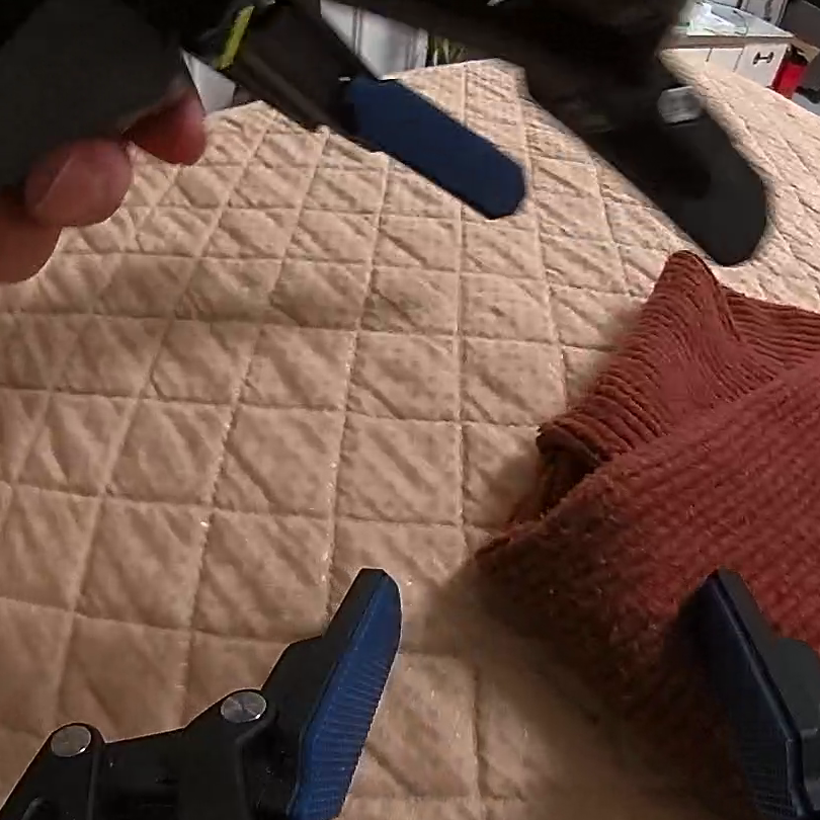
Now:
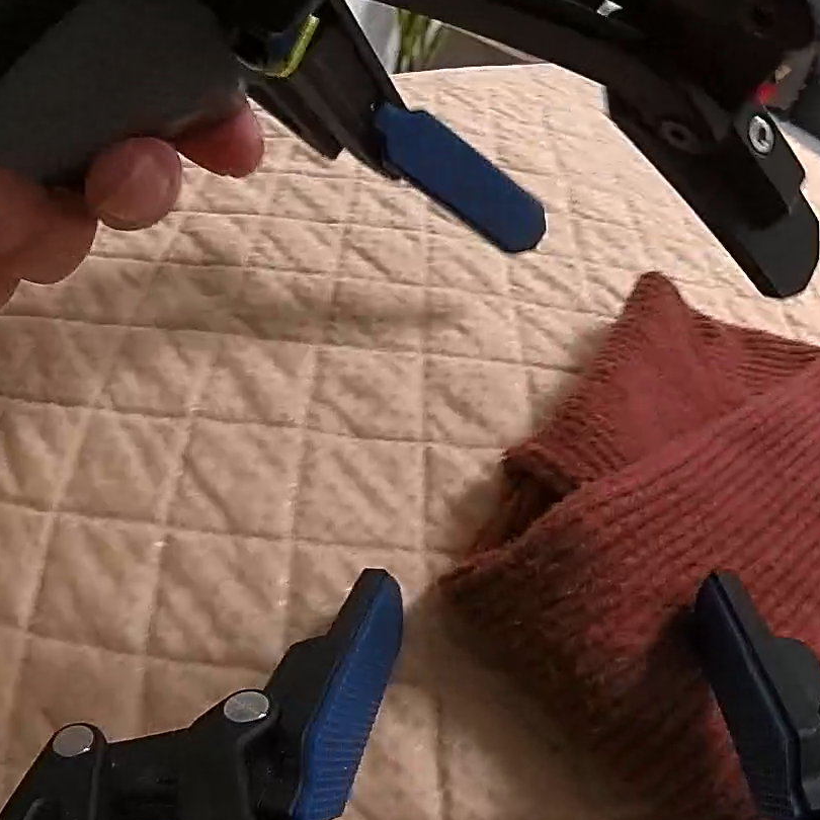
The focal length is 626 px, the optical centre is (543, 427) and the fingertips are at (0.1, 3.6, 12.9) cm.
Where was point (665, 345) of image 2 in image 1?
[697, 322]
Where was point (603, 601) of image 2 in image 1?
[636, 569]
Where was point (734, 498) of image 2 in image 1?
[765, 469]
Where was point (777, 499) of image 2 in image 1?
[809, 470]
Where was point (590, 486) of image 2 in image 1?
[621, 458]
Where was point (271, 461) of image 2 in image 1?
[313, 443]
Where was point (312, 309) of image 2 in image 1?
[350, 297]
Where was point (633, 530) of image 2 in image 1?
[663, 501]
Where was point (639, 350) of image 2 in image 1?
[670, 327]
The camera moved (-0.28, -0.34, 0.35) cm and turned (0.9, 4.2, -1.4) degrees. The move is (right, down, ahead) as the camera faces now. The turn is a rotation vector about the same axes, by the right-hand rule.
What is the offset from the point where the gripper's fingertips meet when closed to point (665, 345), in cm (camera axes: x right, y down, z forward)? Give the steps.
In image 1: (697, 322)
Lens distortion: too large to triangulate
Depth ≈ 17.5 cm
Right of the camera = (x - centre x) · depth / focal length = (665 - 543) · 17.5 / 626 = 3.4 cm
Down from the camera = (y - centre y) · depth / focal length = (345 - 427) · 17.5 / 626 = -2.3 cm
From the fingertips = (right, down, depth) - fingertips = (3.4, -2.3, 17.5) - (0.1, 3.6, 12.9) = (3.3, -5.9, 4.6) cm
Between the fingers? no
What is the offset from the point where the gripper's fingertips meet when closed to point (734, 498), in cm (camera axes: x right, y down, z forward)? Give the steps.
In image 1: (765, 469)
Lens distortion: too large to triangulate
Depth ≈ 13.8 cm
Right of the camera ≈ 4.4 cm
Down from the camera ≈ 1.6 cm
From the fingertips = (right, down, depth) - fingertips = (4.4, 1.6, 13.8) - (0.1, 3.6, 12.9) = (4.3, -2.0, 0.9) cm
Between the fingers? maybe
